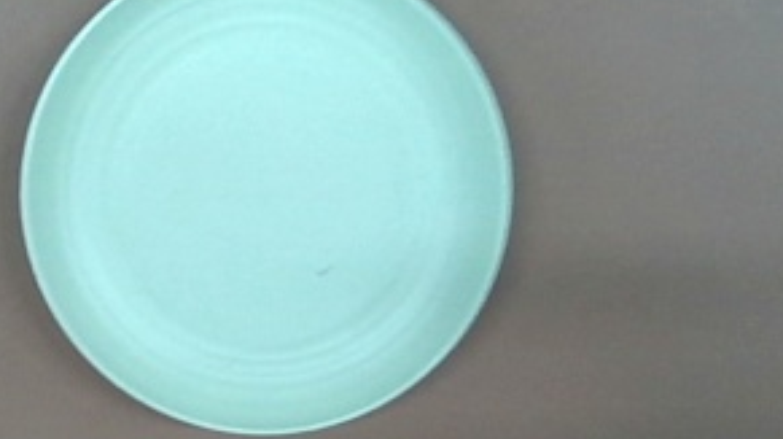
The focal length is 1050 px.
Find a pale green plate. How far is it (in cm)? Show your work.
Position in the image: (270, 160)
Endpoints: (22, 189), (509, 189)
Size in the image = 509 - 22 = 487 px
Physical size ~ 22.6 cm
Distance from the camera = focal length * physical size / size in the image = 1050 * 22.6 / 487 = 48.7 cm
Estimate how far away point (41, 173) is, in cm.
48.5
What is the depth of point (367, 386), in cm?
51.0
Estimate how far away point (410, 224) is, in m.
0.50
